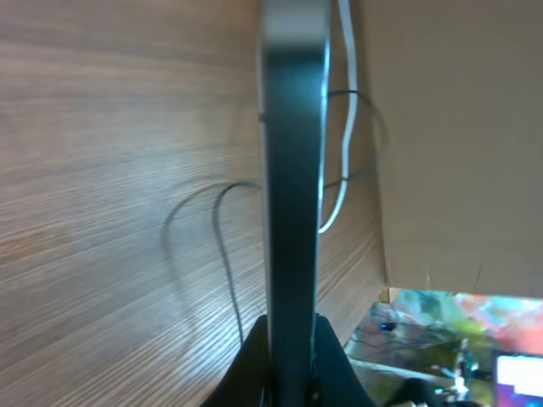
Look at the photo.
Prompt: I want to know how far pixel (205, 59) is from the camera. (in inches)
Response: 17.5 in, roughly.

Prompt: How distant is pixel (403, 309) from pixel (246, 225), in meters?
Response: Around 2.311 m, point to point.

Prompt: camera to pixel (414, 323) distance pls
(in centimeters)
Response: Close to 244.8 cm.

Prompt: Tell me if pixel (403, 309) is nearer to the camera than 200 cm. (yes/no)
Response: No

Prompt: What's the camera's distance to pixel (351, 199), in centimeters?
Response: I'd say 79.1 cm.

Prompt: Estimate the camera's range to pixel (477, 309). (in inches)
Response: The depth is 87.3 in.

